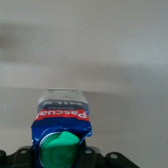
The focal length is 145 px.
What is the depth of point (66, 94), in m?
0.202
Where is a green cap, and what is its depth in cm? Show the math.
Location: (59, 151)
Edge pixels: (39, 152), (76, 152)
Size in pixels = 76 - 39 = 37 px
Actual size ≈ 3.0 cm
Depth = focal length × actual size / size in pixels = 145 × 3.0 / 37 = 11.8 cm
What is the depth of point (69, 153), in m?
0.112
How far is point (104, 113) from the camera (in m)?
0.321
